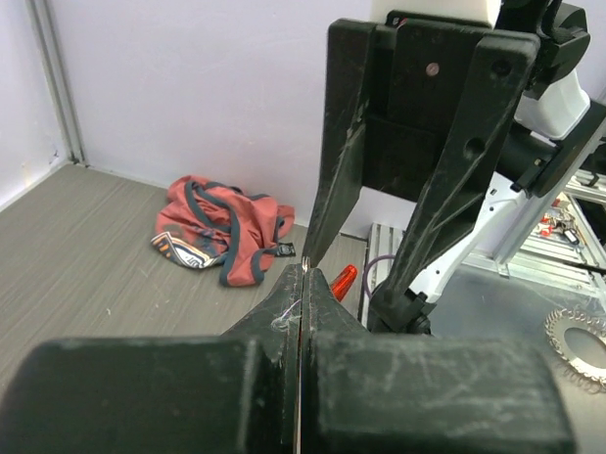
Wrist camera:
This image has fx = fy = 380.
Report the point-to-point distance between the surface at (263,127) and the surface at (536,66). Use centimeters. 58.8
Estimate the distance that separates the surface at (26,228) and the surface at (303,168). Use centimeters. 54.4
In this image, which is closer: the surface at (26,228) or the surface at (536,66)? surface at (536,66)
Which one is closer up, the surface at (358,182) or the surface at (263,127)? surface at (358,182)
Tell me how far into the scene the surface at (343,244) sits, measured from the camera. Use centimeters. 81.8
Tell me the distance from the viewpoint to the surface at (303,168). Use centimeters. 82.5
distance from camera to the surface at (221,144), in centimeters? 82.9
